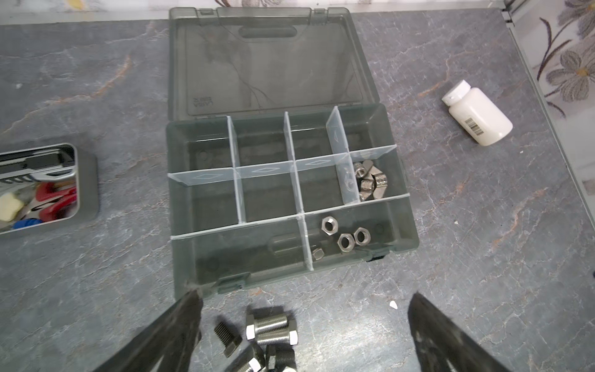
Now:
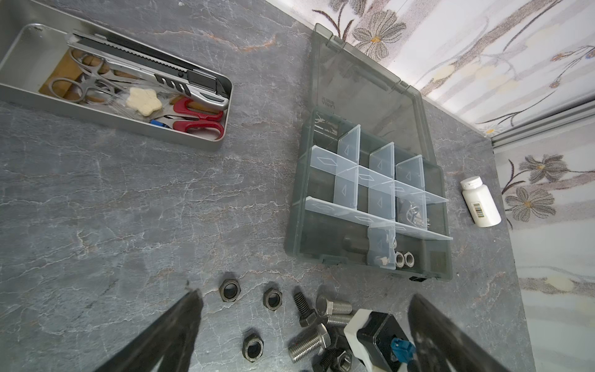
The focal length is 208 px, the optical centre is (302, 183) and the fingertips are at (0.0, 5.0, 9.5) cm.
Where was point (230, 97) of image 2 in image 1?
[76, 162]
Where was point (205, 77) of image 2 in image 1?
[45, 155]
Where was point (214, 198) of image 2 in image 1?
[107, 263]
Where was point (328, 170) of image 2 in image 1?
[223, 179]
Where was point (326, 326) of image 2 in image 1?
[257, 347]
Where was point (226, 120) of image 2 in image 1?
[78, 189]
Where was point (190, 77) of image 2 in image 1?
[29, 164]
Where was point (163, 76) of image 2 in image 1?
[6, 178]
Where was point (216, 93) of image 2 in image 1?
[63, 165]
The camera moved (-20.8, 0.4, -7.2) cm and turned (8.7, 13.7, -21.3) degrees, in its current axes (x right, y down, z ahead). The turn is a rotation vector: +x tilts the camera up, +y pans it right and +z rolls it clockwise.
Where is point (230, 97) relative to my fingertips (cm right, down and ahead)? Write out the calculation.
Same point in image 1: (76, 162)
Lens distortion: small
With the camera's turn undone = (76, 162) rotated by (-8.7, -13.7, 21.3) degrees = (-28, 74)
Parallax in x = -28 - 230 = -258 px
Pixels from centre = -28 - 302 = -330 px
Depth = (focal length × move right - pixels from centre × move ahead) / parallax = (208 × (-20.8) - (-330) × (-7.2)) / (-258) = (-4326.4 - 2376) / (-258) = -6702.4 / (-258) = 26.0 cm
Right of the camera ≈ -9.1 cm
Down from the camera ≈ -10.1 cm
Offset = (right, down, depth) - fingertips = (-9.1, -10.1, 26.0) - (0.0, 5.0, 9.5) = (-9.1, -15.1, 16.5) cm
Between the fingers? no
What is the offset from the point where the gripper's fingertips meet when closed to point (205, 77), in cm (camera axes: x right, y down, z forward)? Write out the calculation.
Same point in image 1: (45, 155)
Lens distortion: small
With the camera's turn undone = (45, 155) rotated by (-8.7, -13.7, 21.3) degrees = (-74, 46)
Parallax in x = -74 - 205 = -279 px
Pixels from centre = -74 - 302 = -376 px
Depth = (focal length × move right - pixels from centre × move ahead) / parallax = (208 × (-20.8) - (-376) × (-7.2)) / (-279) = (-4326.4 - 2707.2) / (-279) = -7033.6 / (-279) = 25.2 cm
Right of the camera ≈ -11.8 cm
Down from the camera ≈ -12.2 cm
Offset = (right, down, depth) - fingertips = (-11.8, -12.2, 25.2) - (0.0, 5.0, 9.5) = (-11.8, -17.2, 15.7) cm
Between the fingers? no
